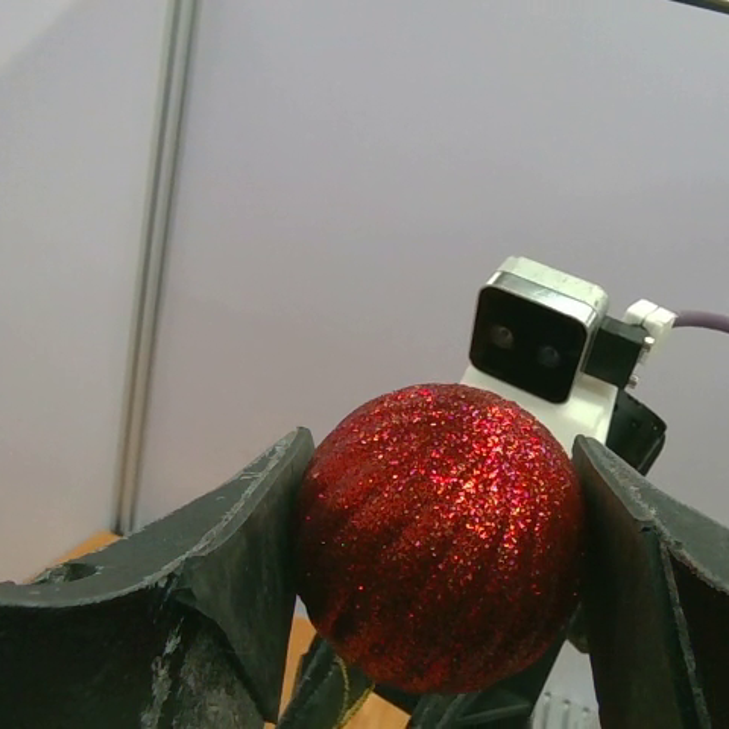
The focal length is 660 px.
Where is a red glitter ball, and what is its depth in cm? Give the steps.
Location: (438, 530)
Edge pixels: (439, 385), (439, 691)
Span in the image = 691 - 385 = 306 px
True span ≈ 5.2 cm
Distance from the camera = focal length * true span / span in the image = 660 * 5.2 / 306 = 11.2 cm
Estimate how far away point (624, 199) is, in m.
0.76
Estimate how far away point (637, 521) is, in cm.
9.5
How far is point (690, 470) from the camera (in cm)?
81.8
